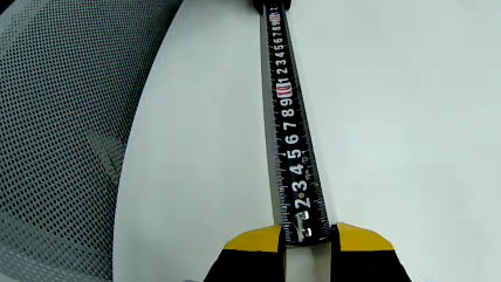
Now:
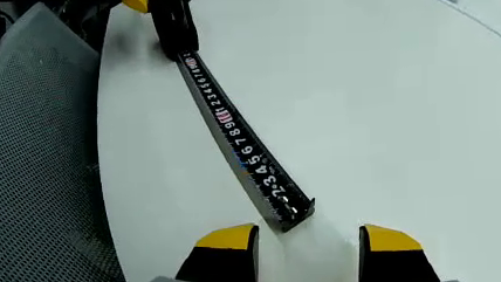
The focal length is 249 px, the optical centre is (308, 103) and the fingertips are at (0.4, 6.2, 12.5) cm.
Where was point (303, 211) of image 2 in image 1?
[318, 238]
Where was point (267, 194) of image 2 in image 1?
[288, 202]
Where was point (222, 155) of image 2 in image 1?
[264, 130]
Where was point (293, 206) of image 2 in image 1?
[310, 227]
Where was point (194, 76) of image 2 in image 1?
[272, 34]
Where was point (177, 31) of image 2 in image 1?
out of view
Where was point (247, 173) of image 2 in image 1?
[278, 167]
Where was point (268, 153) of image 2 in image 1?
[311, 153]
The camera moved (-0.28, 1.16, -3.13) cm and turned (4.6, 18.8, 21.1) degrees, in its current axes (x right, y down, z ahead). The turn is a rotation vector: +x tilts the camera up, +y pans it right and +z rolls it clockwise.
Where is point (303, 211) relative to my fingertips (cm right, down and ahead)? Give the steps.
Match in image 1: (318, 238)
Lens distortion: large, but it mostly cancels out here
Without the rotation = (318, 238) rotated by (-4.6, -18.8, -21.1) degrees = (291, 268)
Shift in y = 268 − 211 = 57 px
Pixels from centre = 268 − 103 = 165 px
Depth = (focal length × move down − pixels from centre × move ahead) ÷ shift = (249 × 1.16 − 165 × (-3.13)) ÷ 57 = (288.84 − (-516.45)) ÷ 57 = 805.29 ÷ 57 = 14.1 cm
Right of the camera ≈ -0.3 cm
Down from the camera ≈ 6.5 cm
From the fingertips = (right, down, depth) − fingertips = (-0.3, 6.5, 14.1) − (0.4, 6.2, 12.5) = (-0.7, 0.3, 1.6) cm
Would closing now pinch that exact spot? no
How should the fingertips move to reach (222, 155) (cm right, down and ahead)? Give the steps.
Match in image 1: (264, 130)
Lens distortion: small
Without the rotation = (264, 130) rotated by (-4.6, -18.8, -21.1) degrees = (191, 187)
Shift in y = 187 − 155 = 32 px
Pixels from centre = 187 − 103 = 84 px
Depth = (focal length × move down − pixels from centre × move ahead) ÷ shift = (249 × 1.16 − 84 × (-3.13)) ÷ 32 = (288.84 − (-262.92)) ÷ 32 = 551.76 ÷ 32 = 17.2 cm
Right of the camera ≈ -6.2 cm
Down from the camera ≈ 3.8 cm
From the fingertips = (right, down, depth) − fingertips = (-6.2, 3.8, 17.2) − (0.4, 6.2, 12.5) = (-6.6, -2.4, 4.7) cm
Would closing now pinch that exact spot? no
